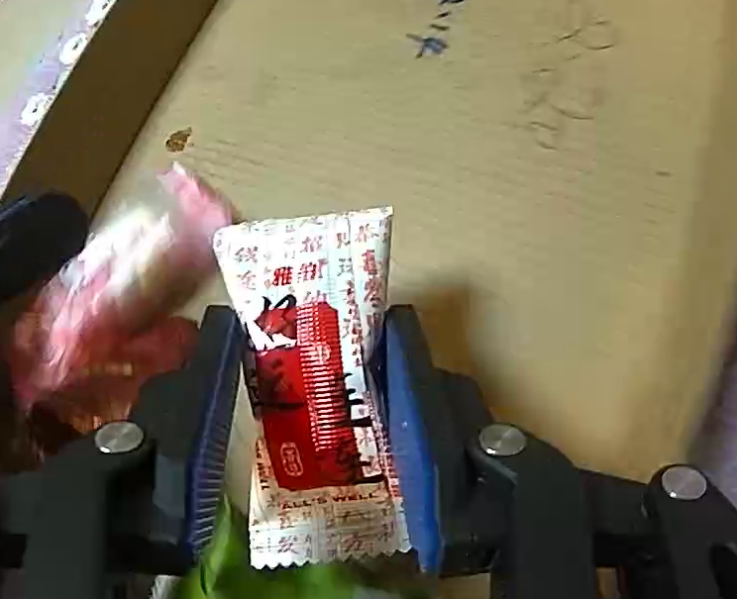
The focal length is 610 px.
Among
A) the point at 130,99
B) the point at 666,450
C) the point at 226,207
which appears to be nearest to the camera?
the point at 666,450

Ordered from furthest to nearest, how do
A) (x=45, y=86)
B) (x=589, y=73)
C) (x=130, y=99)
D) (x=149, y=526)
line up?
(x=45, y=86) → (x=130, y=99) → (x=589, y=73) → (x=149, y=526)

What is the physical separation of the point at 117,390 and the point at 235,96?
10.8cm

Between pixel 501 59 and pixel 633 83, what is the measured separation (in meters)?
0.039

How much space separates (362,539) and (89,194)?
16.0cm

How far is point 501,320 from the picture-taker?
14.5cm

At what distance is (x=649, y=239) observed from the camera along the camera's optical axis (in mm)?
136

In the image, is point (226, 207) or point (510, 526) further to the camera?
point (226, 207)

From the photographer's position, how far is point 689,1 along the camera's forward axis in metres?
0.144

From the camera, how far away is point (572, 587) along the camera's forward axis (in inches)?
2.40

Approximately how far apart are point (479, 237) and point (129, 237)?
102mm

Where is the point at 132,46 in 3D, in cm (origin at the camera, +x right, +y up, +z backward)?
(-8.8, 9.2, -20.0)

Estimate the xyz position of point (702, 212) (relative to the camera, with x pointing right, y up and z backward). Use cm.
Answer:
(8.1, 1.7, -13.0)

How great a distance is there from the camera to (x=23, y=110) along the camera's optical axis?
24.4 centimetres

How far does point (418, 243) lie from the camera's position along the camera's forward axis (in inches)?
6.21

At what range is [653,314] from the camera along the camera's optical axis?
13.2 cm

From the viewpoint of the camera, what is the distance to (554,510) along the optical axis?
72 millimetres

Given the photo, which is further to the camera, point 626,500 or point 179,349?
point 179,349

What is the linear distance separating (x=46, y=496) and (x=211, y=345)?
0.043 metres

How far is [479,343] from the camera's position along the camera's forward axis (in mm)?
146

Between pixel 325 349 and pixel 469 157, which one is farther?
pixel 469 157

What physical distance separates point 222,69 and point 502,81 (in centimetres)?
10.4

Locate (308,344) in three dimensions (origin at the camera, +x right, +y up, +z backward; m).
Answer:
(-0.011, -0.009, -0.116)
